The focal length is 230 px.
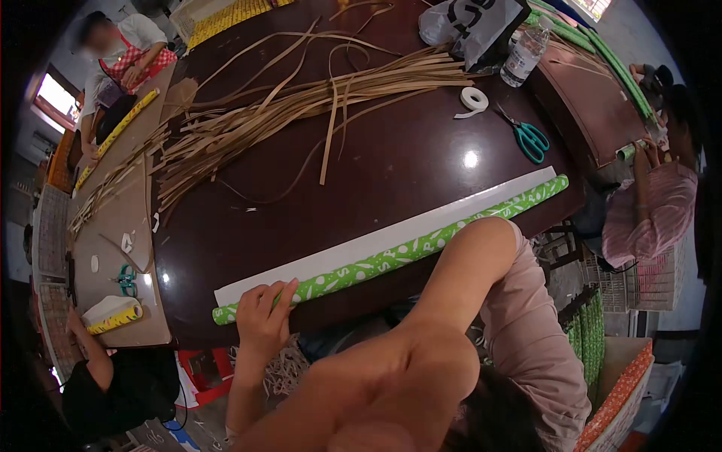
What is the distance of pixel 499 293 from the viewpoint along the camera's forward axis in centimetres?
20.1

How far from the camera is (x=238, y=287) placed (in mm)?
324

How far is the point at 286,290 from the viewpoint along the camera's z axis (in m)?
0.295

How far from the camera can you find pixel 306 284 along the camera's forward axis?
0.306m

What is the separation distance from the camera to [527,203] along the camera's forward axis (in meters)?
0.317

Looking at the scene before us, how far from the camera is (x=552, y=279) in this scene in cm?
100.8

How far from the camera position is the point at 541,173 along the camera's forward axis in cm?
35.2

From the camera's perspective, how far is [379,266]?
0.306 metres
